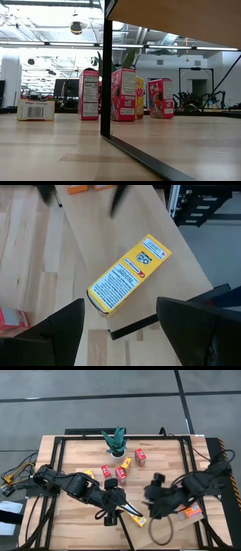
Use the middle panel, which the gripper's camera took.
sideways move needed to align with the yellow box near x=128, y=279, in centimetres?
2.0 cm right
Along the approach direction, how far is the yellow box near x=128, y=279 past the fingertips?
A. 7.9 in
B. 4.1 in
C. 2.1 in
B.
